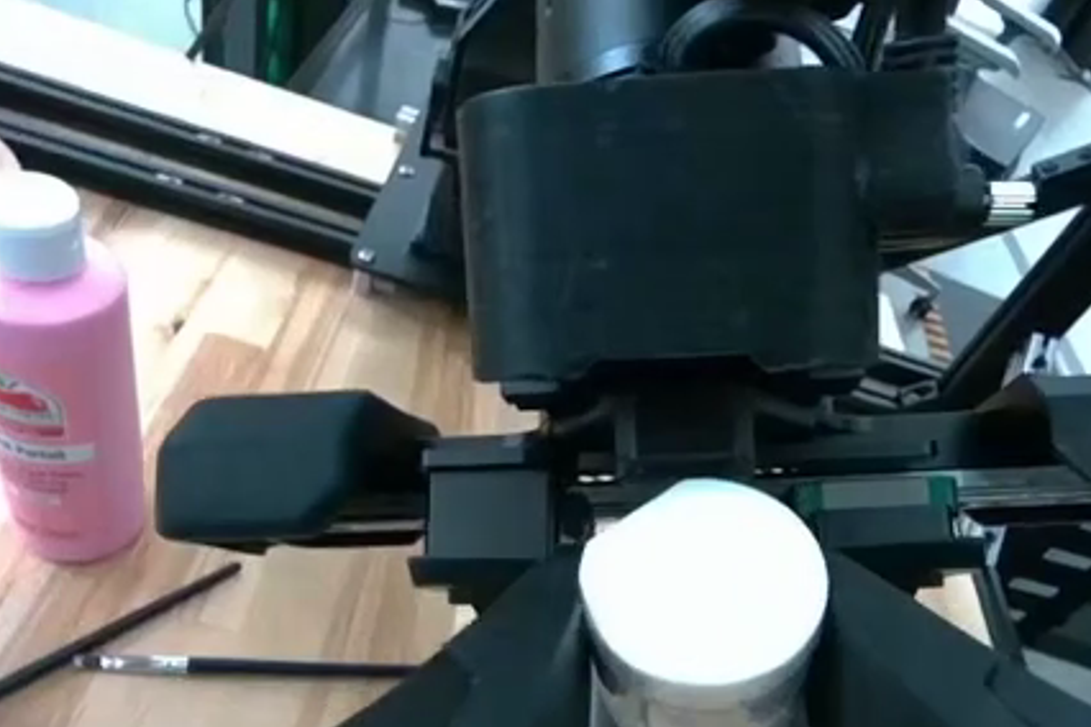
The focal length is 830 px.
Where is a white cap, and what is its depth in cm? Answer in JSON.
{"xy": [26, 203], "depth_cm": 24.9}
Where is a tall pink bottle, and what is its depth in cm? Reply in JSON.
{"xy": [32, 275], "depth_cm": 25.6}
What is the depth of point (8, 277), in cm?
25.5
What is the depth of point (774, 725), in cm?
9.4
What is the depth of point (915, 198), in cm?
9.9
